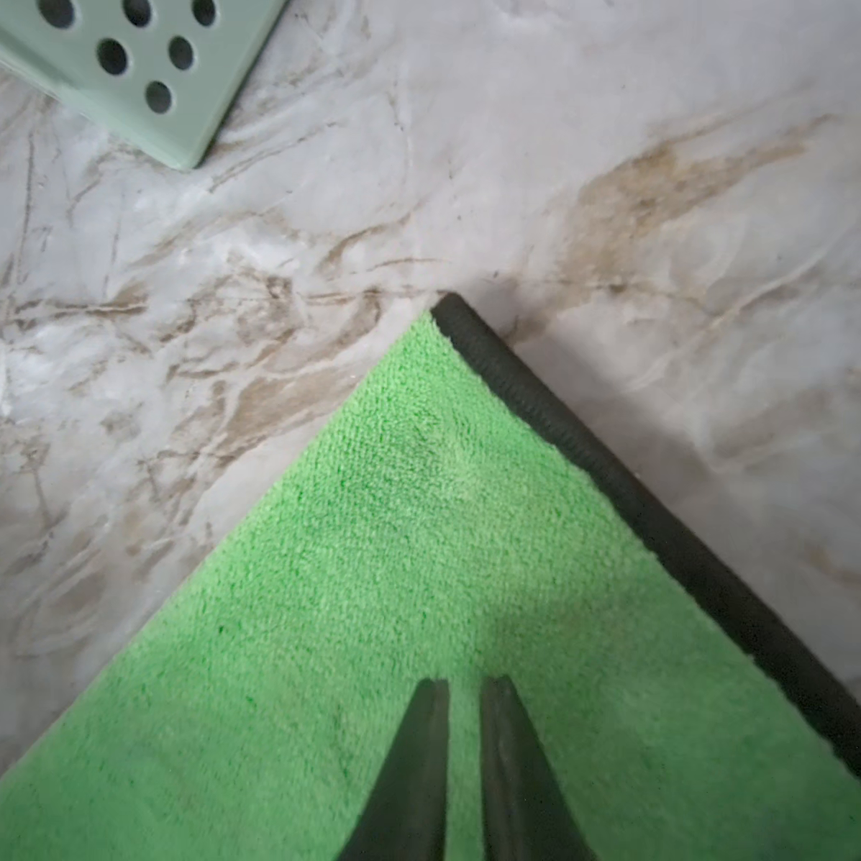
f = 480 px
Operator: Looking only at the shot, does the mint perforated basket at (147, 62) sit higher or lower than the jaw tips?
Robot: Higher.
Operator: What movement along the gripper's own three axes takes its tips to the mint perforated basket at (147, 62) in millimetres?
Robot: Left: 97 mm, then up: 114 mm, then forward: 111 mm.
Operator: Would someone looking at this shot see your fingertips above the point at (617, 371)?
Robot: No.
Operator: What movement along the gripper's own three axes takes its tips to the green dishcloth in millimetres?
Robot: Left: 8 mm, then up: 16 mm, then forward: 22 mm.
